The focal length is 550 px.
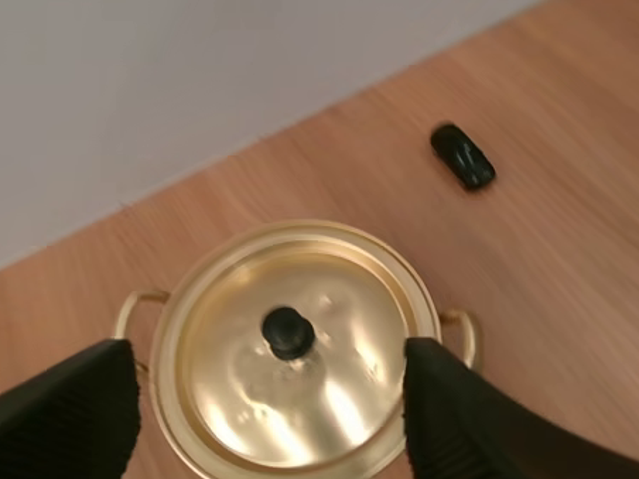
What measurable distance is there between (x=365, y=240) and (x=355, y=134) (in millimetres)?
175

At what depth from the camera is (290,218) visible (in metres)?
0.461

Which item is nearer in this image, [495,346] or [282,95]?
[495,346]

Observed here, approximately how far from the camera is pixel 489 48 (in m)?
0.531

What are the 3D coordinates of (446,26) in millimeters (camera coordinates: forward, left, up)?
(520, -122, 206)

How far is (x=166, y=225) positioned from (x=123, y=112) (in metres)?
0.103

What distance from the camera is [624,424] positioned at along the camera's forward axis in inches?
13.28

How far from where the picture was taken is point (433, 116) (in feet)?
1.629

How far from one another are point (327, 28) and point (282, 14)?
0.047 m

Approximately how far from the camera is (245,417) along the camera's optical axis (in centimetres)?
30.5

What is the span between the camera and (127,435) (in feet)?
0.382

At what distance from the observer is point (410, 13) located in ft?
1.604

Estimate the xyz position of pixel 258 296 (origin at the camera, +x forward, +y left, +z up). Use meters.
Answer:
(0.345, 0.038, -0.035)

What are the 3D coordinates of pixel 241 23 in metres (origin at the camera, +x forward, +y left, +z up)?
(0.415, 0.060, 0.166)

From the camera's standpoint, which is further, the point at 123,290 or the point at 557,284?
the point at 123,290

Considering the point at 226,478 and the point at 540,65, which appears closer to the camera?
the point at 226,478

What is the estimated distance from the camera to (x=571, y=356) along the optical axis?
36.4 cm

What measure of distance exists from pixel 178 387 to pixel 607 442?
0.849 feet

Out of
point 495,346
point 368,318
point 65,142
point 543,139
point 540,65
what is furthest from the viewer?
point 540,65

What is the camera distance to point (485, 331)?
38.3 cm

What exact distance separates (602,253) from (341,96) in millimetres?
269

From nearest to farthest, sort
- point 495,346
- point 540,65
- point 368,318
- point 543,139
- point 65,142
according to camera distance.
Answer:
1. point 368,318
2. point 495,346
3. point 65,142
4. point 543,139
5. point 540,65

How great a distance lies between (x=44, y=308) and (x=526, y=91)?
45.8 cm
